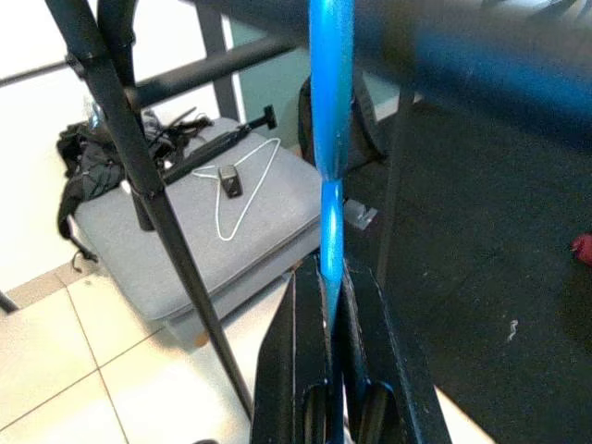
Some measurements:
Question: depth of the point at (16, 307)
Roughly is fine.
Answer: Approx. 46 inches

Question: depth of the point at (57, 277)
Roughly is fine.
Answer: Approx. 47 inches

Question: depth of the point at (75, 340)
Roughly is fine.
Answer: Approx. 43 inches

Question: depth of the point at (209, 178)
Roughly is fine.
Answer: Approx. 38 inches

